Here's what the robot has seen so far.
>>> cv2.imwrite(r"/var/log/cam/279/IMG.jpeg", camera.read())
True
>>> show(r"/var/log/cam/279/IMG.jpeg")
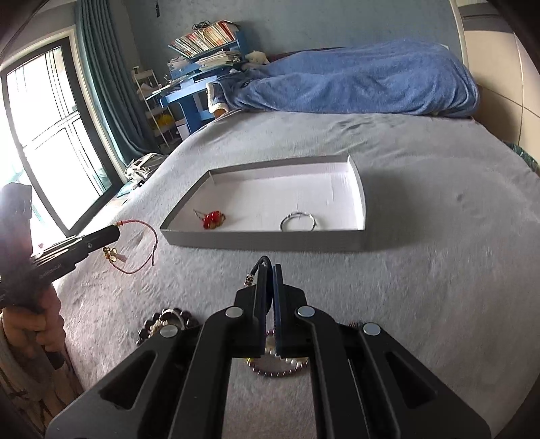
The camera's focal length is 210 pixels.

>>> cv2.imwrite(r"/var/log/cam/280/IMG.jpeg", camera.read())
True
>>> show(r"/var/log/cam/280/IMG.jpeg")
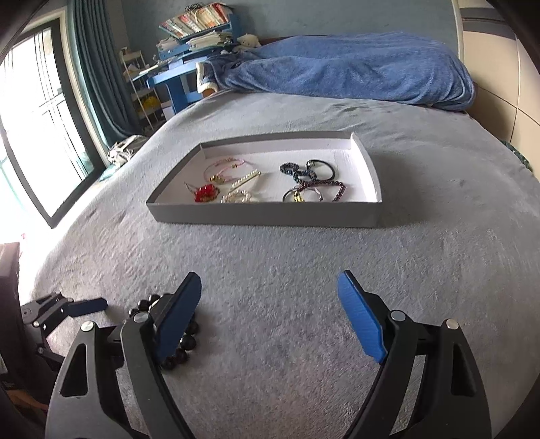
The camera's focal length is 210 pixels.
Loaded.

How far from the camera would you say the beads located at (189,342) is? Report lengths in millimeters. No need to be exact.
Looks like 142 mm.
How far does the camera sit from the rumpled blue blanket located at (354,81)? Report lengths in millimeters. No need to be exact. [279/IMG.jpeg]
Depth: 707 mm.
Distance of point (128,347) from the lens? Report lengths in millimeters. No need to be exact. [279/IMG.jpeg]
Depth: 179 mm.
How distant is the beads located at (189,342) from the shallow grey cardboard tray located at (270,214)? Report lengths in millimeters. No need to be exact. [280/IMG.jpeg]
The distance is about 148 mm.
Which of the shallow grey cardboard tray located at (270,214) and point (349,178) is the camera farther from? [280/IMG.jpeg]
Point (349,178), it's more distant.
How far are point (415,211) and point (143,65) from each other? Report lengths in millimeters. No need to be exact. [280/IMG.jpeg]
I'd say 2485 mm.
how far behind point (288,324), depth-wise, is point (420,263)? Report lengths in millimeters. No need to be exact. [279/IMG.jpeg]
By about 112 mm.
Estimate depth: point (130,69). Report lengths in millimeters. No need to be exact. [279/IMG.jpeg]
Close to 1347 mm.
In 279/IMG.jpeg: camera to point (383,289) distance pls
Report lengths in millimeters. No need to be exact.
Point (383,289) sits about 182 mm away.
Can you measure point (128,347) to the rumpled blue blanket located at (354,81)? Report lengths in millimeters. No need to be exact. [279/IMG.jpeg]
The distance is about 1093 mm.
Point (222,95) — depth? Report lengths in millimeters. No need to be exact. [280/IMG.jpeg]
825 mm or so.
